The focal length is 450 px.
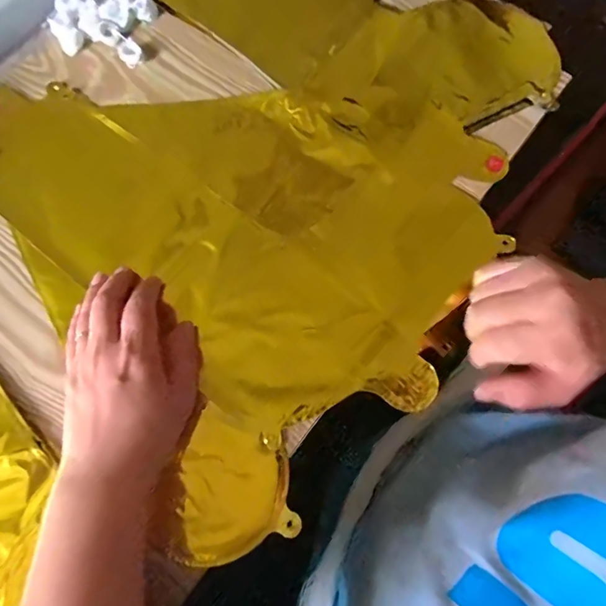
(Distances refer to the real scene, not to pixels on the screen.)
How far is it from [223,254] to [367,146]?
15.0 cm

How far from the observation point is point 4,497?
11.56 inches

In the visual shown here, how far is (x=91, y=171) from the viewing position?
37.8 centimetres

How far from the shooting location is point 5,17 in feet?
1.39

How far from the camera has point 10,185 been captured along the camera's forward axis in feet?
1.21

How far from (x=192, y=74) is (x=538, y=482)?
0.42 m

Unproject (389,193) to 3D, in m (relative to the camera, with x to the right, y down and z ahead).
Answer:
(0.071, -0.090, 0.369)

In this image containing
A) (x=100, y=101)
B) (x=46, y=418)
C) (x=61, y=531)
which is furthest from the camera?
(x=100, y=101)

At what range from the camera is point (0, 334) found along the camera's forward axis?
13.28 inches

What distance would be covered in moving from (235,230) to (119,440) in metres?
0.17

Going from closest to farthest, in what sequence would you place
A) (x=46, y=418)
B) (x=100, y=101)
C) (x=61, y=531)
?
(x=61, y=531), (x=46, y=418), (x=100, y=101)

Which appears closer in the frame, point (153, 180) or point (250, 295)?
point (250, 295)

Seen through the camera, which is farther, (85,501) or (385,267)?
(385,267)

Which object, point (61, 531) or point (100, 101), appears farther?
point (100, 101)

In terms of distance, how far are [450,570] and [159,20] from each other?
0.50m

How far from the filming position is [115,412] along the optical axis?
27.0 centimetres

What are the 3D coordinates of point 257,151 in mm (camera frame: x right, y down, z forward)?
(-38, -127, 378)

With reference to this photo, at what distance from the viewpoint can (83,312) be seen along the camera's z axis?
31.4cm

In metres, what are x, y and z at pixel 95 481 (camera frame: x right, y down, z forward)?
(-0.117, 0.101, 0.253)

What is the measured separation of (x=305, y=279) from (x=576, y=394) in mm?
194

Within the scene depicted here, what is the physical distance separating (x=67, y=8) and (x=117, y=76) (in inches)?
3.50

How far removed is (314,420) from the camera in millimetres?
317

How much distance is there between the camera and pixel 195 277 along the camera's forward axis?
34.7cm
